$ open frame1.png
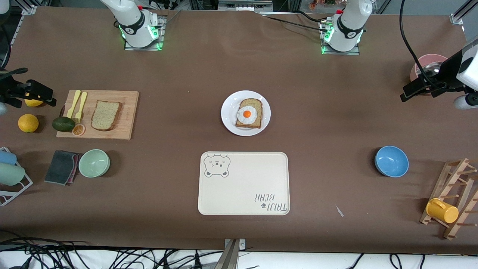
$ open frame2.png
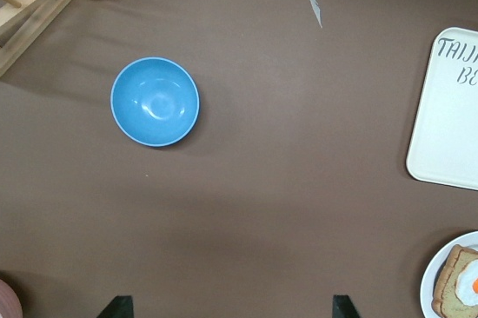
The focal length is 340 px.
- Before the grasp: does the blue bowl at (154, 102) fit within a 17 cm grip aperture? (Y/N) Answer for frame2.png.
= Y
